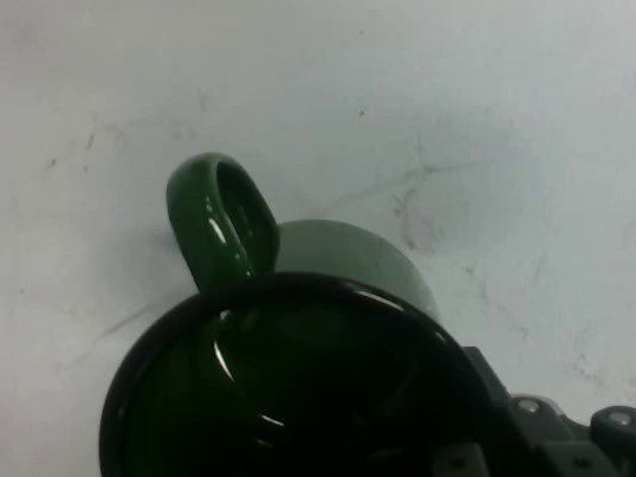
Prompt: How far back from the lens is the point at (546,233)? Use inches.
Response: The depth is 9.7 inches.

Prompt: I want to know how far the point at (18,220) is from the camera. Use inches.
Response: I'd estimate 10.1 inches.

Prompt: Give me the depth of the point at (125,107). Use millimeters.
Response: Roughly 252 millimeters.

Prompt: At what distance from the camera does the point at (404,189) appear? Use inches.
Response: About 9.8 inches from the camera.

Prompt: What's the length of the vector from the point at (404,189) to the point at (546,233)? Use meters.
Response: That's roughly 0.051 meters.

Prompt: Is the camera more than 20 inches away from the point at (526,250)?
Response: nope

